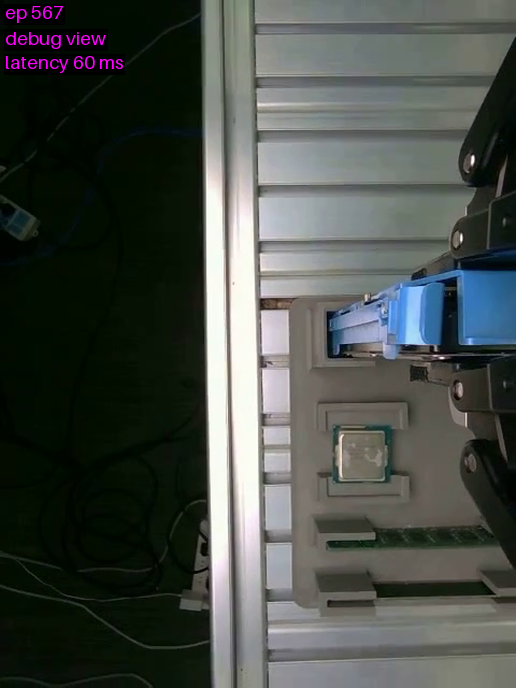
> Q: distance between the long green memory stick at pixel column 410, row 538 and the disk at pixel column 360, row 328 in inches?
6.1 inches.
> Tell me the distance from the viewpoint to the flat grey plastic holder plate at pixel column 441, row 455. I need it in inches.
11.1 inches.
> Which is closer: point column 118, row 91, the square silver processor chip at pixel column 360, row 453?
The square silver processor chip at pixel column 360, row 453.
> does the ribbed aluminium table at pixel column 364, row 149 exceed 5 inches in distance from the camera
Yes.
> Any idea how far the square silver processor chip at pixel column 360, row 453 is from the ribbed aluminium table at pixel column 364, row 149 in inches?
8.2 inches.
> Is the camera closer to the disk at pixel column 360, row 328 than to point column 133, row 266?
Yes.
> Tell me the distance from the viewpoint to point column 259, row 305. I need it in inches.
11.6 inches.
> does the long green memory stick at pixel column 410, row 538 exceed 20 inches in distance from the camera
No.
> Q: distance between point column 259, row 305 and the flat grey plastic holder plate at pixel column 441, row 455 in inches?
6.2 inches.
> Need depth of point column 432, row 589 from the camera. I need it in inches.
10.7 inches.
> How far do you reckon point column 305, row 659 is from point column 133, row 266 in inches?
39.3 inches.
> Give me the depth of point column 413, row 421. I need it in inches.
11.1 inches.
